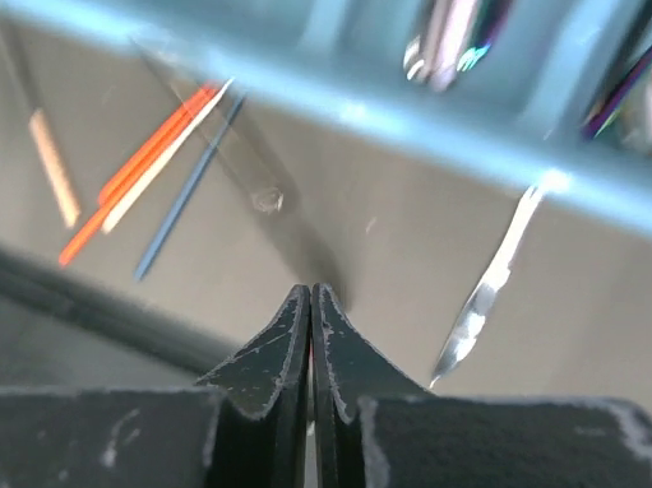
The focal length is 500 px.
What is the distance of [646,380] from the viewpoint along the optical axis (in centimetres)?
32.9

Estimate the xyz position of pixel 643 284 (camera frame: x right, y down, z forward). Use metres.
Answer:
(0.199, 0.026, 0.312)

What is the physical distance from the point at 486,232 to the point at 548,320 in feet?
0.238

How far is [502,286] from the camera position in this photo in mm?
328

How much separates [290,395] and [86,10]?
232mm

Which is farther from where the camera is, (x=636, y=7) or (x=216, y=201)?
(x=216, y=201)

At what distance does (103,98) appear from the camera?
1.119 feet

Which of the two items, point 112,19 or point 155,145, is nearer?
point 112,19

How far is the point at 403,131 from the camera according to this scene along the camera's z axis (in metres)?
0.223

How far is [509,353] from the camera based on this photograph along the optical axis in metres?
0.340

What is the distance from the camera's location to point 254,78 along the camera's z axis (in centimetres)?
22.6

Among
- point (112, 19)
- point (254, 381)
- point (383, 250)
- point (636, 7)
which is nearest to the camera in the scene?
point (254, 381)

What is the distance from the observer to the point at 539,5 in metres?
0.270

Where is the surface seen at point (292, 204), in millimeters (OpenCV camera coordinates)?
(-22, -27, 338)

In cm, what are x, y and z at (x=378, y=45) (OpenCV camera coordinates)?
(3.1, -11.6, 28.8)

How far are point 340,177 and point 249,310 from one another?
119 mm

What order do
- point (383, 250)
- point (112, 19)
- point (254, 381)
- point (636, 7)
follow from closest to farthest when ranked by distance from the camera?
point (254, 381) < point (112, 19) < point (636, 7) < point (383, 250)

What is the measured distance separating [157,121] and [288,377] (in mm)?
298

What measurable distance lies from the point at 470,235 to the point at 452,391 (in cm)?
11.5

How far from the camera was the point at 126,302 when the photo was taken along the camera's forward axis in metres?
0.384

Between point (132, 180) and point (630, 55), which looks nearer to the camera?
point (630, 55)

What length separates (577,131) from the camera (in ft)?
0.906

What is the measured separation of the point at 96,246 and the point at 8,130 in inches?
4.17
